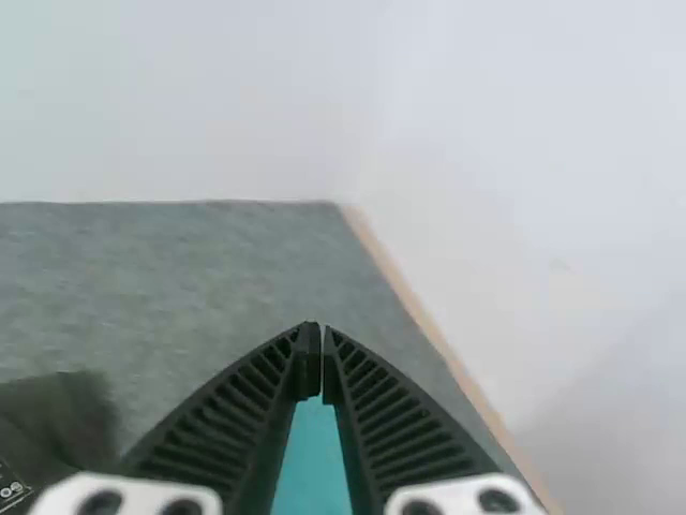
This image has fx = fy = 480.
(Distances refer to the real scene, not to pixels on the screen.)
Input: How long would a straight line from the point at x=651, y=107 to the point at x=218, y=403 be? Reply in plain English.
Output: The 3D distance between the point at x=651, y=107 and the point at x=218, y=403 comes to 18.2 in.
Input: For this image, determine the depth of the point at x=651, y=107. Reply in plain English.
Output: The point at x=651, y=107 sits 16.6 in from the camera.
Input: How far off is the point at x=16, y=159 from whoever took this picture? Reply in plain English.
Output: The camera is separated from the point at x=16, y=159 by 18.3 in.
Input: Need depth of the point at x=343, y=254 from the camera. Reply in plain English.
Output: The point at x=343, y=254 appears at a camera distance of 26.5 in.
